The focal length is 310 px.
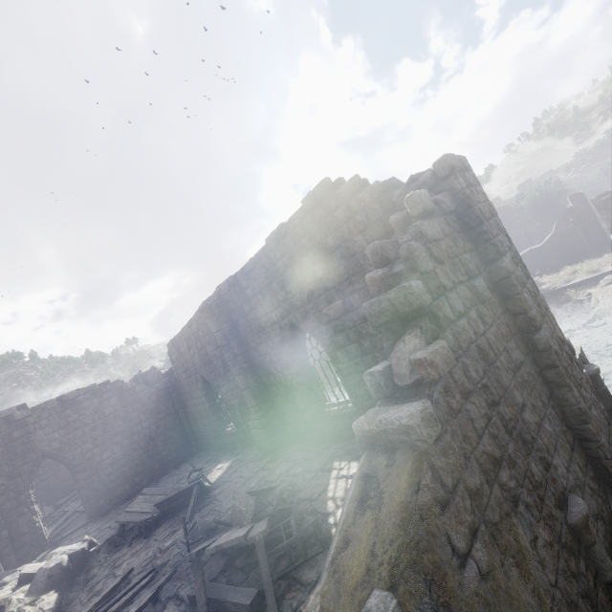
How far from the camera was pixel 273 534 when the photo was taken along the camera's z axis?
6.53 meters

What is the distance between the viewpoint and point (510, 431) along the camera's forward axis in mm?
4086

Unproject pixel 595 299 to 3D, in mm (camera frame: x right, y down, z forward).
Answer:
(22658, -487, 23969)

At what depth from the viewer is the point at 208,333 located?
14383mm

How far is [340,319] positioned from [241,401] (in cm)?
781

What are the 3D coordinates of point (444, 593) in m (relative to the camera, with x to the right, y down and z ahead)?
(1.08, 2.24, 2.39)

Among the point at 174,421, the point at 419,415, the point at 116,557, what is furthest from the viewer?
the point at 174,421

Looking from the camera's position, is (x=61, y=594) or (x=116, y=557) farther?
(x=116, y=557)

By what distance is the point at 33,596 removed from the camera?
857 cm

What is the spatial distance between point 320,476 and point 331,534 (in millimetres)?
2441

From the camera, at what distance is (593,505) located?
4.83 meters

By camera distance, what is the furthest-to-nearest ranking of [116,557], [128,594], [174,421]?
[174,421] > [116,557] > [128,594]

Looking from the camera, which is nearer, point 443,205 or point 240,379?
point 443,205

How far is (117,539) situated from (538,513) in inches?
507

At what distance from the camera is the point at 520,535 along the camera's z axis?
324cm

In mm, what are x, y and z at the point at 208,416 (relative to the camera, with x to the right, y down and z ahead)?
(-5417, 6164, 17078)

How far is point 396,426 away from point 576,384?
15.6 feet

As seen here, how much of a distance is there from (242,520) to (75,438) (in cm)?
1388

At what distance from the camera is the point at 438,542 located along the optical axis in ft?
8.38

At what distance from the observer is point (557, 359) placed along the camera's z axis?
5465 mm

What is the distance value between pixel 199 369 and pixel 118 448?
6926 mm

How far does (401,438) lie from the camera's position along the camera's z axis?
9.91 ft

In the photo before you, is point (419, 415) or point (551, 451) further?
point (551, 451)
